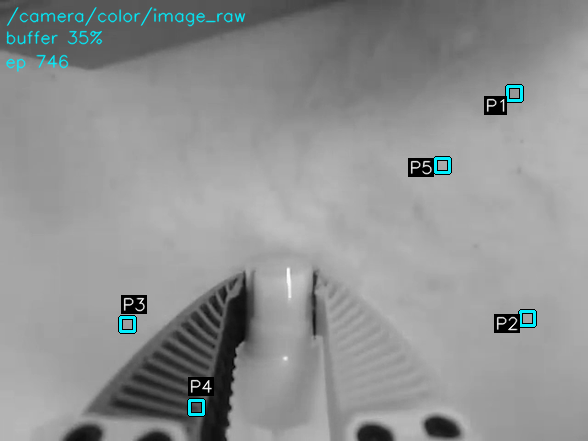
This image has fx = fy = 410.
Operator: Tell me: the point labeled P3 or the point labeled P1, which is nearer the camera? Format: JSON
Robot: {"result": "point labeled P1"}
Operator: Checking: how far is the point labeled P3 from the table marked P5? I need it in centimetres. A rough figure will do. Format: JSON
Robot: {"result_cm": 13}
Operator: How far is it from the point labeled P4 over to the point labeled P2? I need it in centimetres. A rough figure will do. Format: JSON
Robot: {"result_cm": 12}
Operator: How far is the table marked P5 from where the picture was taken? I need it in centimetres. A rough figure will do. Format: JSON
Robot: {"result_cm": 14}
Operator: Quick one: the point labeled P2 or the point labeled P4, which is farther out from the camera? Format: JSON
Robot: {"result": "point labeled P2"}
